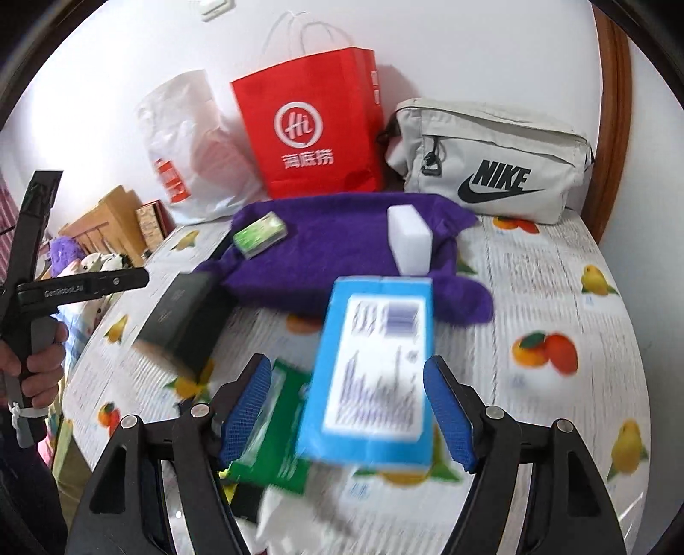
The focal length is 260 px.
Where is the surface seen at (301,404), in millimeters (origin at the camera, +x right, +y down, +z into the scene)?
(-40, 99, 212)

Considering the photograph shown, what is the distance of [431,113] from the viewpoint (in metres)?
0.31

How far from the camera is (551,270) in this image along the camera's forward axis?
0.918 feet

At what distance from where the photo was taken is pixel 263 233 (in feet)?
1.24

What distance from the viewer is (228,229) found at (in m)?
0.47

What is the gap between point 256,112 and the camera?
36.0cm

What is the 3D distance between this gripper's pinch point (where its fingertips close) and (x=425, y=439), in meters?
0.08

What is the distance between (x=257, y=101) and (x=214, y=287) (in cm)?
32.5

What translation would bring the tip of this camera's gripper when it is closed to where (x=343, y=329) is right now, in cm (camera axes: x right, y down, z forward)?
(-0.5, -0.6, 7.6)

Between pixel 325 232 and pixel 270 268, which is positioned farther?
pixel 325 232

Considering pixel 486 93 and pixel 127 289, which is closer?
pixel 127 289

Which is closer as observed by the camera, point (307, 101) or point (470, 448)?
point (470, 448)

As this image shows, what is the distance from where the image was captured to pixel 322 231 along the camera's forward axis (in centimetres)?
40.0

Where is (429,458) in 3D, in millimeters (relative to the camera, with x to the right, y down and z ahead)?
(51, 106, 135)

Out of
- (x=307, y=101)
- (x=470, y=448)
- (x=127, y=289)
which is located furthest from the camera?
(x=307, y=101)

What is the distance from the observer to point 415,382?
167mm

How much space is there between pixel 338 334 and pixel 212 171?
414 mm

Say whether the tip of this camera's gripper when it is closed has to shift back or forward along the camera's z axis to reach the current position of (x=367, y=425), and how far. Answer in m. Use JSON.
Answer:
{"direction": "forward", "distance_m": 0.024}

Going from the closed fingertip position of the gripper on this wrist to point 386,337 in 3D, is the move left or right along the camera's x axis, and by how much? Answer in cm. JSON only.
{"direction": "right", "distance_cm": 2.8}

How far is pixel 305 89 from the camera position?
316 millimetres

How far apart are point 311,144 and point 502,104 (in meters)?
0.37

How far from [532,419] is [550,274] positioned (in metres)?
0.20

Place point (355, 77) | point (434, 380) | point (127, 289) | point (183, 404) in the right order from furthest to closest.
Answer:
point (355, 77) → point (183, 404) → point (127, 289) → point (434, 380)

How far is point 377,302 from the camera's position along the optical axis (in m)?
0.22

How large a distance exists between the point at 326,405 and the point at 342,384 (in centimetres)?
1.9

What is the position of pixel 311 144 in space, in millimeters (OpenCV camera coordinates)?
(-60, -243, 388)

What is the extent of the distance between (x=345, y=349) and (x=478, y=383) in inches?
5.06
